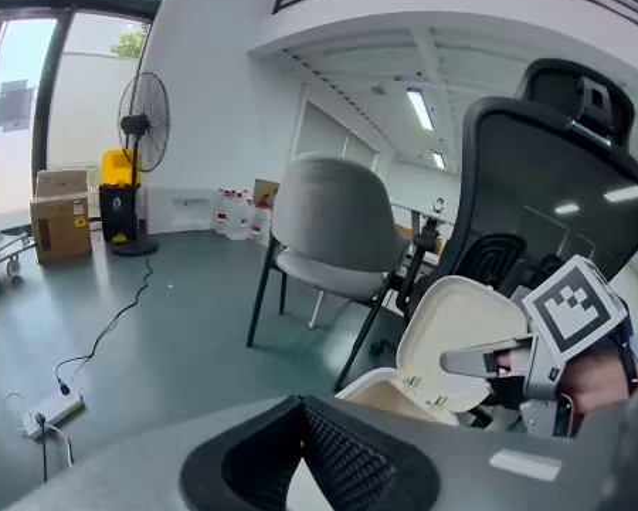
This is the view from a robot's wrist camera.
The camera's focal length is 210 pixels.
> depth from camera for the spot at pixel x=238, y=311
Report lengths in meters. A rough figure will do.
1.12 m.
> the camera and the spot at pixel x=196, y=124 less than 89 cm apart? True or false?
false
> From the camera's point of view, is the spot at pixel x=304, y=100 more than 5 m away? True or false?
false
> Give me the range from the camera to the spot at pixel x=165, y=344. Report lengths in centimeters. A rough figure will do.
Estimated at 73 cm.
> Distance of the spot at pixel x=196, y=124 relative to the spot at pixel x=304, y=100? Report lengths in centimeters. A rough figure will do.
About 195 cm apart.
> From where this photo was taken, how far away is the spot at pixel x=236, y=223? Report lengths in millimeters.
Roughly 2381 mm from the viewpoint.
